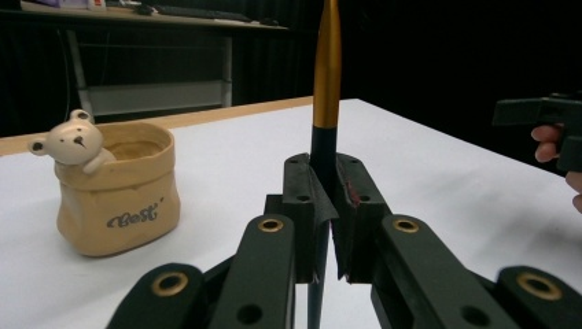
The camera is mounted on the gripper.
* **the slim pencil-like brush at x=326, y=82 distance from lens:** 0.090 metres
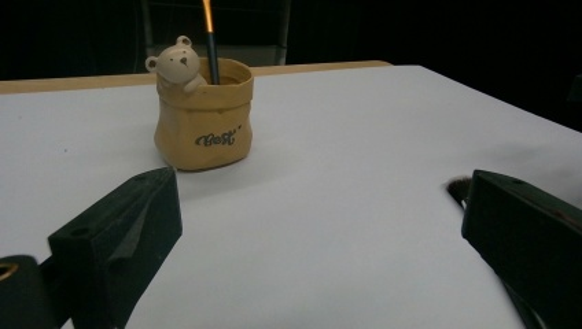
* **the tan sack-shaped cup at x=205, y=124 distance from lens:** 0.230 metres
